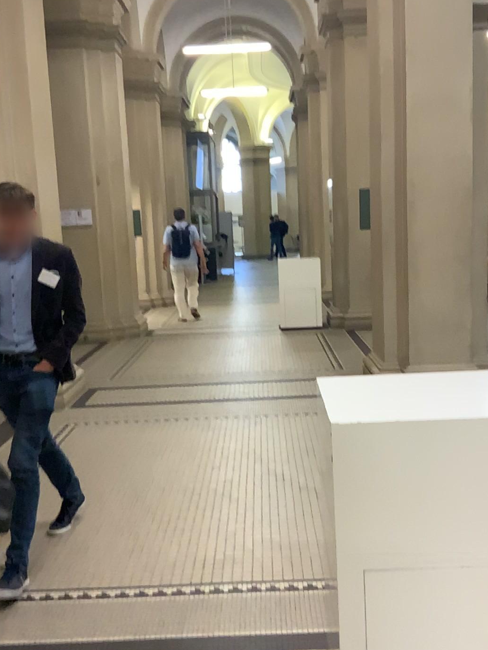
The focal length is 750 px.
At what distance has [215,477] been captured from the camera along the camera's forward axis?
177 inches

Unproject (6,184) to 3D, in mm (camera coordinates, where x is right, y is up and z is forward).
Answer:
(-1042, 616, 3327)

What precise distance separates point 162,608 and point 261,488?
4.38ft

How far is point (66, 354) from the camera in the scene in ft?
11.6

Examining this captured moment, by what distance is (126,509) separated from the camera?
4.07m

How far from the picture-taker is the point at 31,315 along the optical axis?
347 cm

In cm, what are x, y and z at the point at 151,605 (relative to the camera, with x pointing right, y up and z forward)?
(-38, -114, 307)

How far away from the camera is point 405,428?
2.02m

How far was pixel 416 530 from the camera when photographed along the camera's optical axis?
206 centimetres

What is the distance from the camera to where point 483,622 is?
2.09m

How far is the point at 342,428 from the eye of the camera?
2058mm

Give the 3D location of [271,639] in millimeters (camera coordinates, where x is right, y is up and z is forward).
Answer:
(102, -1163, 2783)

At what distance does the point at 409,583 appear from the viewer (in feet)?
6.83
